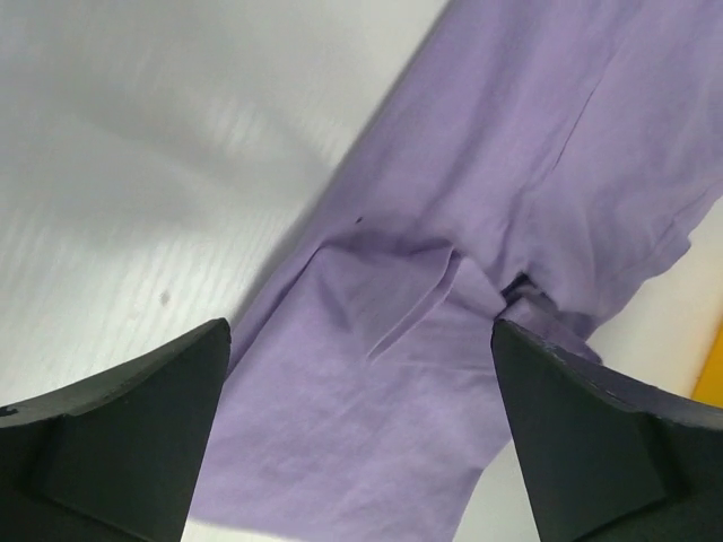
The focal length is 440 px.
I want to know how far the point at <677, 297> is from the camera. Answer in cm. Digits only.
36.4
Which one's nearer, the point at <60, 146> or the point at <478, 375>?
point at <60, 146>
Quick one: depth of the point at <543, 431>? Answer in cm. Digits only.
10.6
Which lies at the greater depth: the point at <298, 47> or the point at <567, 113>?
point at <567, 113>
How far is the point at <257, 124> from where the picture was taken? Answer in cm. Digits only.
16.8
